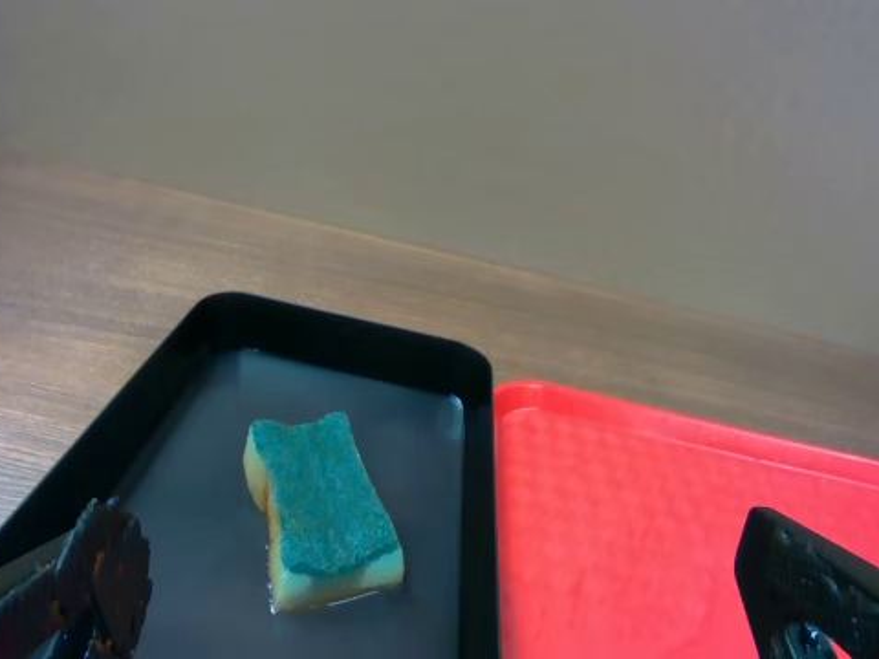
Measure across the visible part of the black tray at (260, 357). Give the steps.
Physical size ~ 20.4 cm
Edges: (46, 475), (493, 475)
Size in pixels = 493 - 46 = 447 px
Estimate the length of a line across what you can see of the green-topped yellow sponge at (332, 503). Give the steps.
Physical size ~ 4.8 cm
Edges: (268, 517), (375, 494)
Size in pixels = sqrt((375 - 268)**2 + (517 - 494)**2) = 109 px
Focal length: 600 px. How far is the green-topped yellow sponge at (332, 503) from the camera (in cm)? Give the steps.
Distance from the camera = focal length * physical size / size in pixels = 600 * 4.8 / 109 = 26.4 cm
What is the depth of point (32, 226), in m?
0.47
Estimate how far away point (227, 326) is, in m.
0.38
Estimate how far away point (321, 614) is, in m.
0.25
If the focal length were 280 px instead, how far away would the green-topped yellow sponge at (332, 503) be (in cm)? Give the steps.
Distance from the camera = focal length * physical size / size in pixels = 280 * 4.8 / 109 = 12.3 cm
